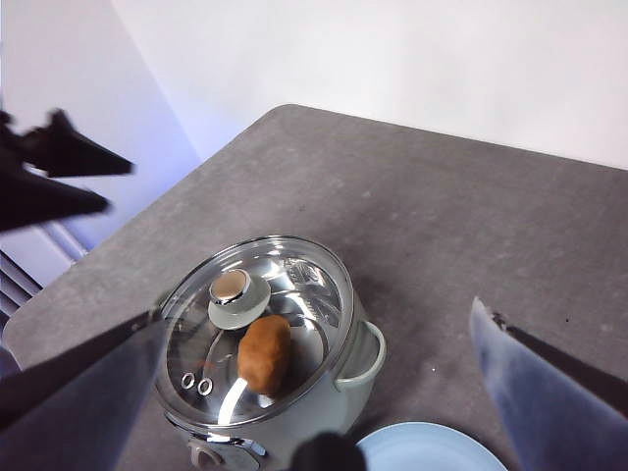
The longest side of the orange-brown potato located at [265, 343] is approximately 8 centimetres.
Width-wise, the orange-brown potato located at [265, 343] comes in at 6 centimetres.
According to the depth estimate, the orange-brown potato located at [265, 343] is 50 centimetres from the camera.
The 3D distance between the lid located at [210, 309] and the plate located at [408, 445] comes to 25 centimetres.
